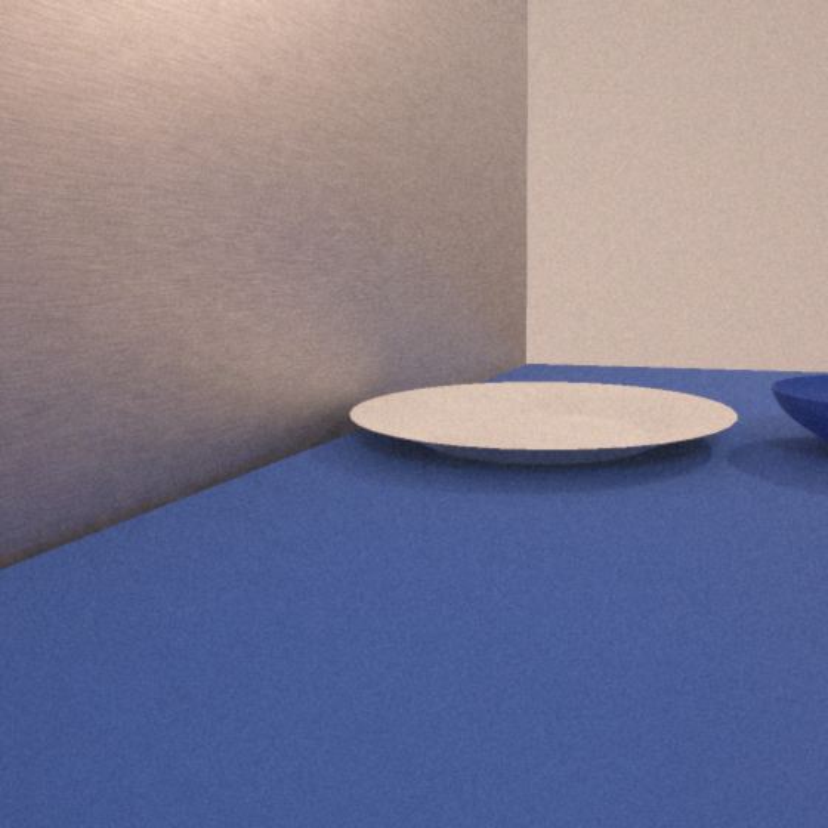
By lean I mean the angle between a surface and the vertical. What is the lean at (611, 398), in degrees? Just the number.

71

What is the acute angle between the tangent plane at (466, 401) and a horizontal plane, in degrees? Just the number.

19

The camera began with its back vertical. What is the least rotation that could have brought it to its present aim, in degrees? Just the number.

10

